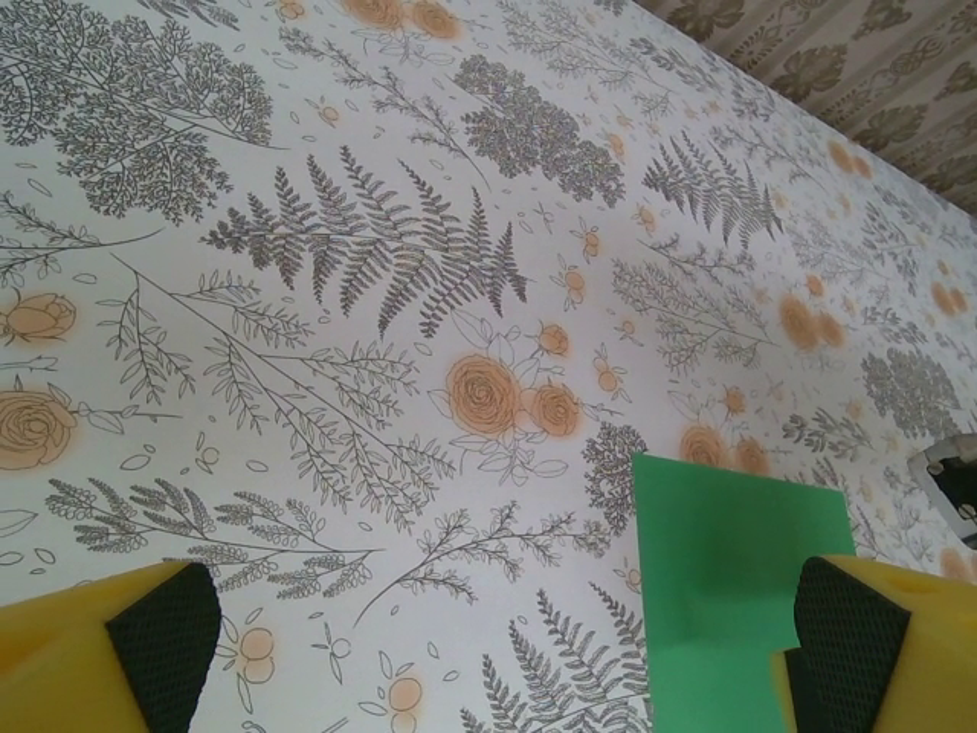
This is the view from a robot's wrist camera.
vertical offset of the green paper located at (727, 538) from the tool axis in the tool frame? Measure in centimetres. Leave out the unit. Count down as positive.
16.0
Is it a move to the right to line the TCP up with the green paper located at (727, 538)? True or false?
true
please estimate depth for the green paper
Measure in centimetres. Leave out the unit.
33.2
